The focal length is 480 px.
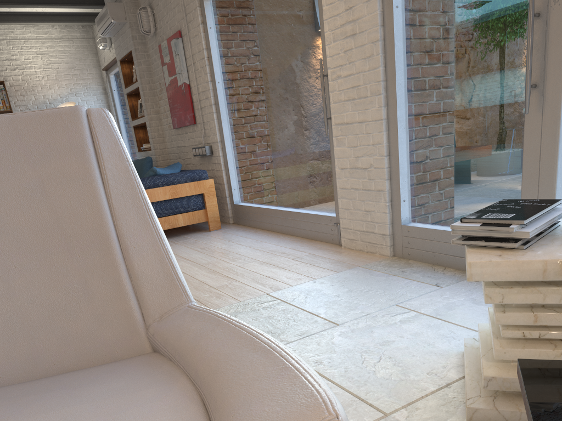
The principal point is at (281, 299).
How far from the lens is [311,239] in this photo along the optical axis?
410 cm

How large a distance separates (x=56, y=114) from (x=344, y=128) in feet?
8.13

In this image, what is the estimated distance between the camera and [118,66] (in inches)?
271

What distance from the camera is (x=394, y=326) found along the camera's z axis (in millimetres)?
2151

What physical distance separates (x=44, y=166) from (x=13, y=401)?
0.55 metres

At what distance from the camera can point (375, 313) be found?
233 cm

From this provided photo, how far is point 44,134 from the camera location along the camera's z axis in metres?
1.14

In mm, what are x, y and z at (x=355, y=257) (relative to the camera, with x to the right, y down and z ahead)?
(529, -298, 3376)

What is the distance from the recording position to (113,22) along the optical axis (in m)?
6.05

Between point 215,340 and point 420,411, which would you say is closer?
point 215,340

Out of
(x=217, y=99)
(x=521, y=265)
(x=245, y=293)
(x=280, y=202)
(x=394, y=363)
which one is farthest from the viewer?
(x=217, y=99)

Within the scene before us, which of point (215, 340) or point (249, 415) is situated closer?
point (249, 415)

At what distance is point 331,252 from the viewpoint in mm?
3598

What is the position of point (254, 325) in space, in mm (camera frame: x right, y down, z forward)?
(-129, 130, 2368)

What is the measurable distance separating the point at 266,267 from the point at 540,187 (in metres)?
1.78

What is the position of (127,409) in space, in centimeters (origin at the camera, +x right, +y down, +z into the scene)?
(-28, 20, 87)

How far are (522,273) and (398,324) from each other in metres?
0.97

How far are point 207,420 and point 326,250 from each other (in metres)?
2.95

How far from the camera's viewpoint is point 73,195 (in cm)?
114

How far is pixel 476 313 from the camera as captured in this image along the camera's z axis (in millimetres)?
2181

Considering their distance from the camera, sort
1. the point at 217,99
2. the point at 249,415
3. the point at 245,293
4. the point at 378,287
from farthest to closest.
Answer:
the point at 217,99 > the point at 245,293 > the point at 378,287 > the point at 249,415

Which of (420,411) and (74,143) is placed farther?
(420,411)

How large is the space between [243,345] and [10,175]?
0.71 metres
